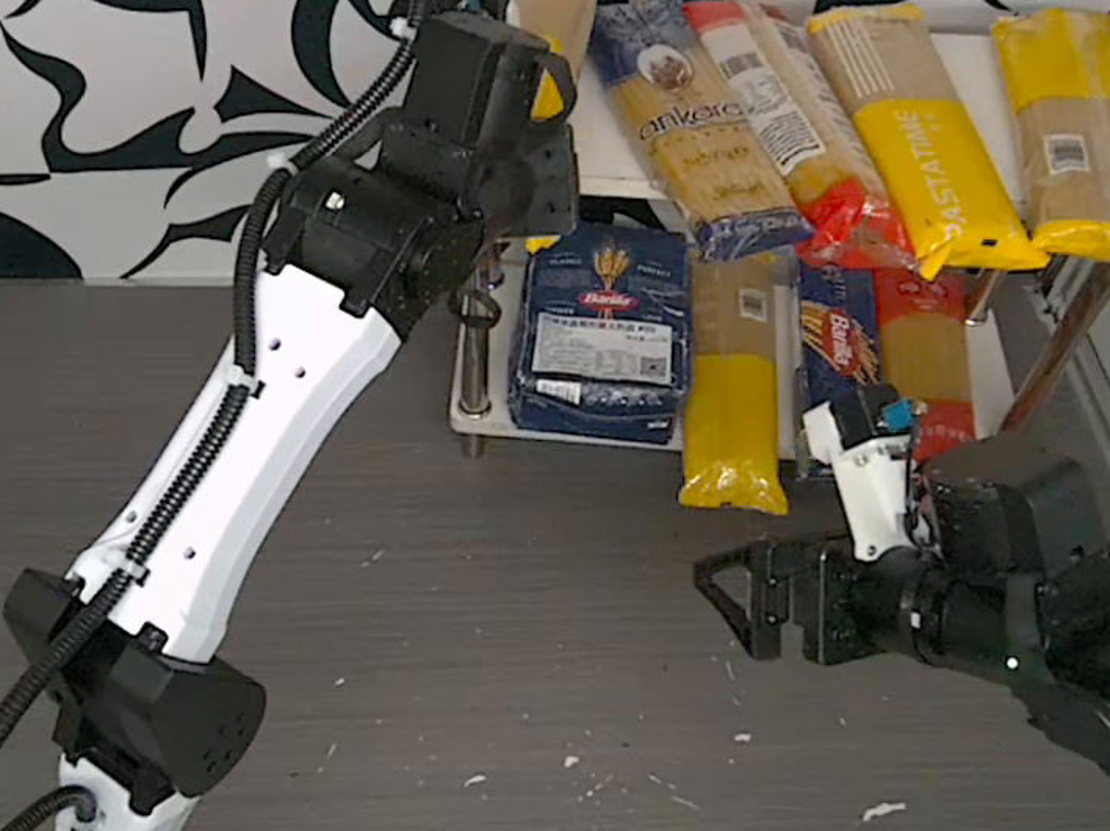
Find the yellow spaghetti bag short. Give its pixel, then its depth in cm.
(1087, 183), 77.1 cm
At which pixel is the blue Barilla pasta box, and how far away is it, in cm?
(601, 345), 101.7 cm
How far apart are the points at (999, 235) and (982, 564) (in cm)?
28.5
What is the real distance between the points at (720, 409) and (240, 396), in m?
0.60
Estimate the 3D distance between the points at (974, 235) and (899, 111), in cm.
12.1
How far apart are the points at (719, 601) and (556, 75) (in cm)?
31.1
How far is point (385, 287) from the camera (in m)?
0.53
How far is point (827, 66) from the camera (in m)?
0.89
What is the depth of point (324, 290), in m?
0.54
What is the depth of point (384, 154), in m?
0.59
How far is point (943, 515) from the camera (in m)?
0.56
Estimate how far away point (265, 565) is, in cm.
56.2
